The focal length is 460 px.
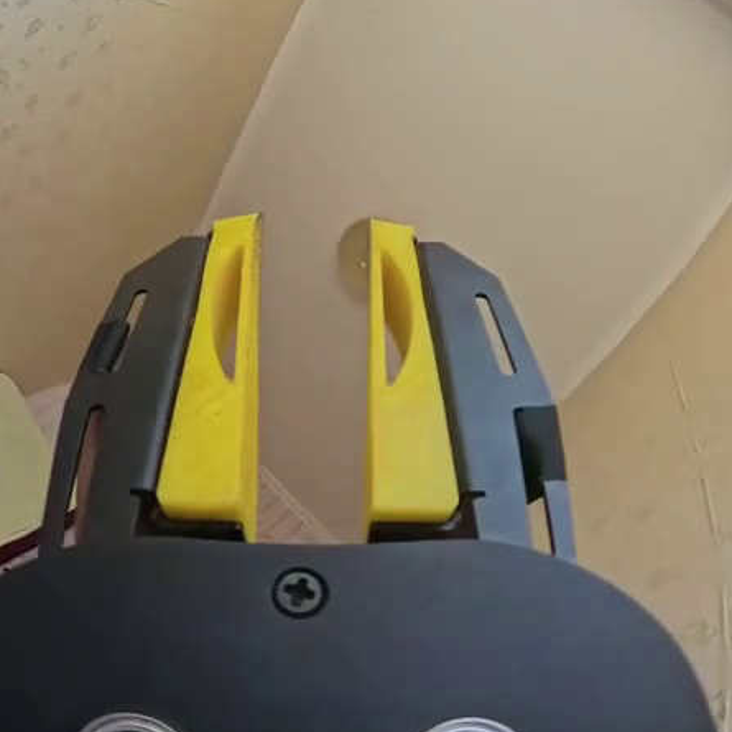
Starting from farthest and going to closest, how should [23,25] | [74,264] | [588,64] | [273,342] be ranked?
[273,342] → [74,264] → [588,64] → [23,25]

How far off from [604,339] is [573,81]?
153.8 cm

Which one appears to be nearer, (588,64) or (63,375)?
(588,64)

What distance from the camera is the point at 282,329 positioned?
3.731 metres

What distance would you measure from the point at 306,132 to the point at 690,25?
8.552 ft

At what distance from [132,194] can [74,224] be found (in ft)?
1.486

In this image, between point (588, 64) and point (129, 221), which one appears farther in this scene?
point (129, 221)

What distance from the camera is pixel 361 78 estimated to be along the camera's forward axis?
262.3 centimetres

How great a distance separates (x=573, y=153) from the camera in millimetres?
2311

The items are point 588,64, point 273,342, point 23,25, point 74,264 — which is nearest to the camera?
point 23,25

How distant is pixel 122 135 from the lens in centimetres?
229.9

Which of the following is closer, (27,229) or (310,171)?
(27,229)

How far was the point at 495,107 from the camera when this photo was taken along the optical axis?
2.370 meters

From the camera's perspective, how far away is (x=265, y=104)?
2.989 meters

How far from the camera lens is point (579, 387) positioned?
277.1 centimetres

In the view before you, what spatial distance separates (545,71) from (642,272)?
4.254 feet

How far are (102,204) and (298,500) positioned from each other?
10.279ft

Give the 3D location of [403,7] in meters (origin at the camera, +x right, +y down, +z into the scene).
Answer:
(0.288, -2.206, 2.297)

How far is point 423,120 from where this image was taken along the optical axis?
258.3cm

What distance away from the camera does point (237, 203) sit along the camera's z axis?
344.4 centimetres

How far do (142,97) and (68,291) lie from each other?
1.552 meters

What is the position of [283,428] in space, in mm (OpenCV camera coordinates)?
(-722, 572, 4148)

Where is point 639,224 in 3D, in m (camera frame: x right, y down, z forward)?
(1.585, -0.707, 2.320)
